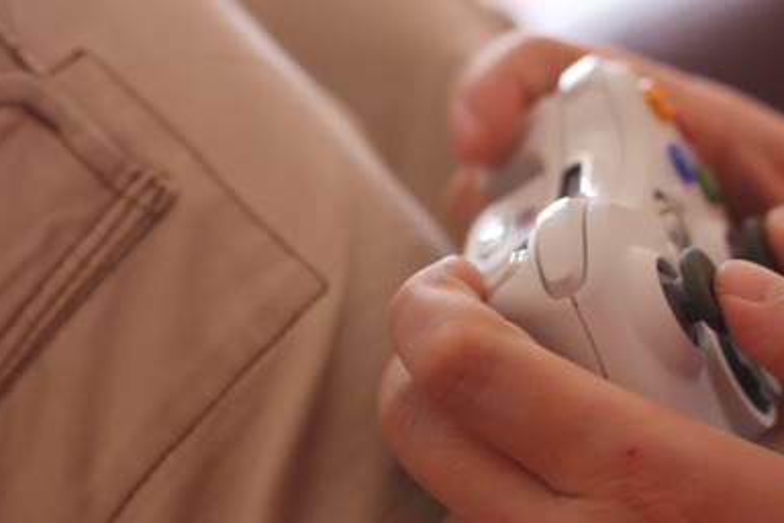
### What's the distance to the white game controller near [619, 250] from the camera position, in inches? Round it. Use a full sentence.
From where the picture was taken, the white game controller near [619, 250] is about 14 inches away.

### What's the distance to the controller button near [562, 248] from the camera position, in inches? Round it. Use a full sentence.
From where the picture was taken, the controller button near [562, 248] is about 14 inches away.

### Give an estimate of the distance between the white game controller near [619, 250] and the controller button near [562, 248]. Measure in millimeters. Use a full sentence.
The Euclidean distance from the white game controller near [619, 250] to the controller button near [562, 248] measures 14 millimeters.

